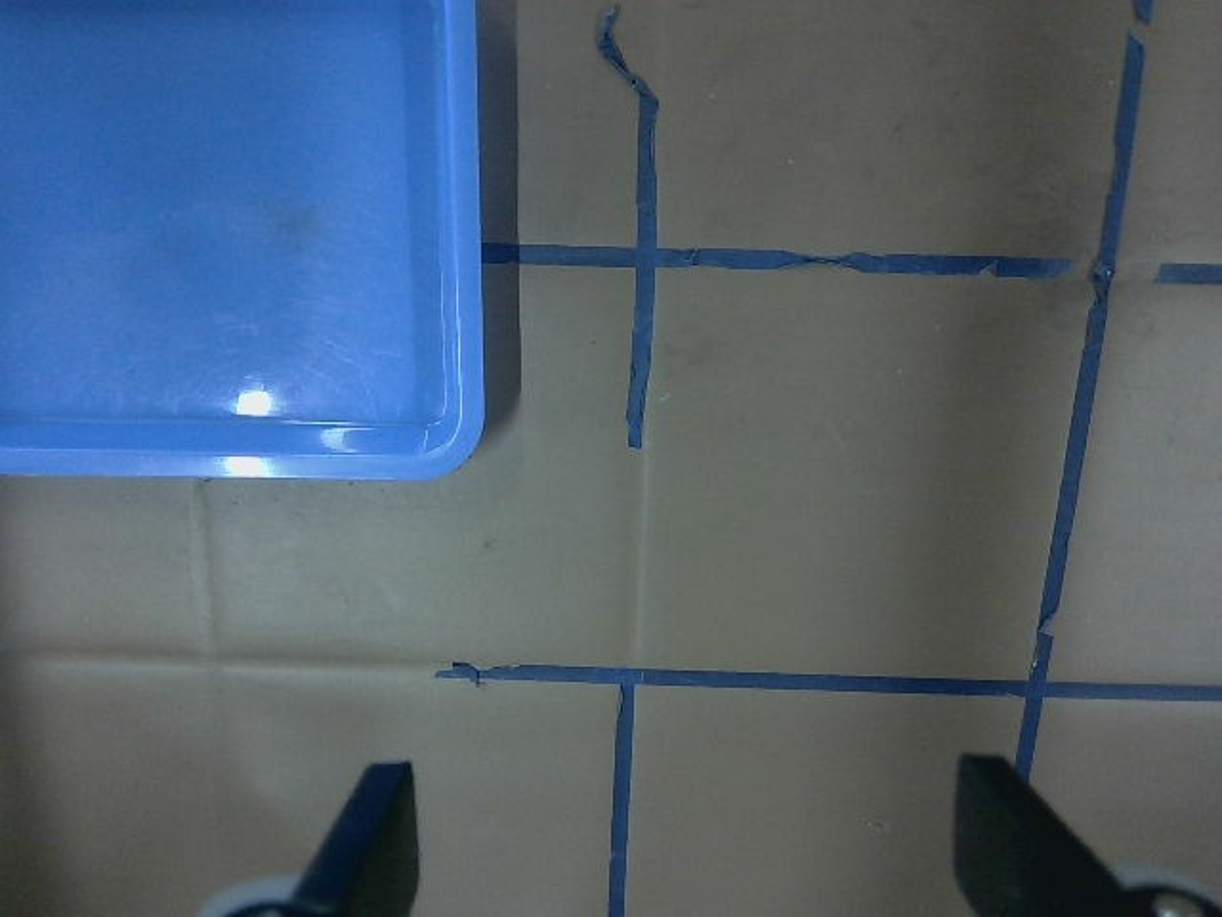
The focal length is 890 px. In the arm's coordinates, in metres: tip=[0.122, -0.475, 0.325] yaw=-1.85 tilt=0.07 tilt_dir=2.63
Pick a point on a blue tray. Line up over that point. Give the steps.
Blue tray: pixel (239, 180)
Spot straight below the gripper: (647, 454)
Error right in the picture ≈ -0.207 m
Error up in the picture ≈ 0.149 m
Picture right, in the arm's axes = (cos(yaw), sin(yaw)) = (cos(-1.85), sin(-1.85)) = (-0.276, -0.961)
Picture up, in the arm's axes = (-sin(yaw), cos(yaw)) = (0.961, -0.276)
Move = error right × picture right + error up × picture up = -0.207 × (-0.276, -0.961) + 0.149 × (0.961, -0.276) = (0.200, 0.158) m
Goal = tip + move = (0.122, -0.475) + (0.200, 0.158) = (0.322, -0.317) m
Distance to move = √(0.200² + 0.158²) = 0.255 m
Already lined up (within 0.02 m)? 0.255 ≥ 0.02, so no
